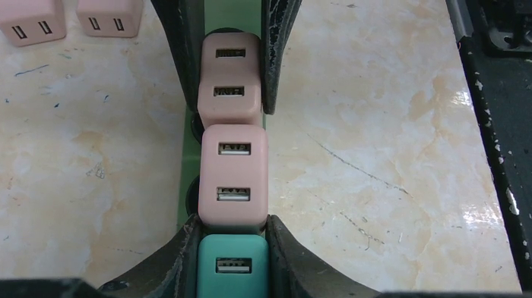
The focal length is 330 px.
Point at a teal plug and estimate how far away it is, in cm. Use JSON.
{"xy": [232, 286], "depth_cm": 11.0}
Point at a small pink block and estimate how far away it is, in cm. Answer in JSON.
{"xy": [31, 22], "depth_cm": 23.2}
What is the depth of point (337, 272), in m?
0.086
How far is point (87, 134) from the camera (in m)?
0.222
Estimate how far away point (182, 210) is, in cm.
16.8
